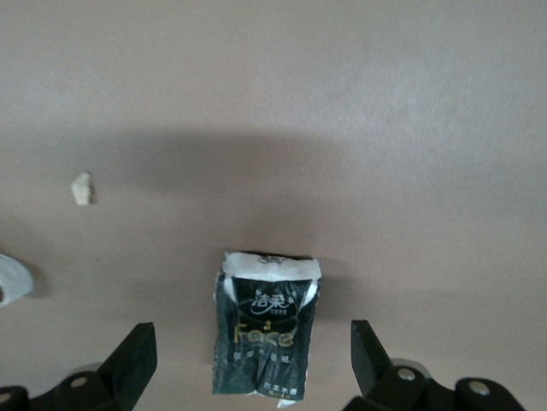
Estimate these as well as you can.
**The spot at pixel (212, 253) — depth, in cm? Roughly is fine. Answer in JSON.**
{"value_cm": 19}

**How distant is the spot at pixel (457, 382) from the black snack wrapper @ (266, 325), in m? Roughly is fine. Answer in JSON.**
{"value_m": 0.09}

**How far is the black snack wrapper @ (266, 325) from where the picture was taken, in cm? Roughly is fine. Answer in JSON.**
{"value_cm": 17}

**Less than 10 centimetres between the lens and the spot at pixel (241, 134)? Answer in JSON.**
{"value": false}

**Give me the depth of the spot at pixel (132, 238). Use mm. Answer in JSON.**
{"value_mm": 192}

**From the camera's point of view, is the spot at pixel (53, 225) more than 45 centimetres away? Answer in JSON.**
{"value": false}

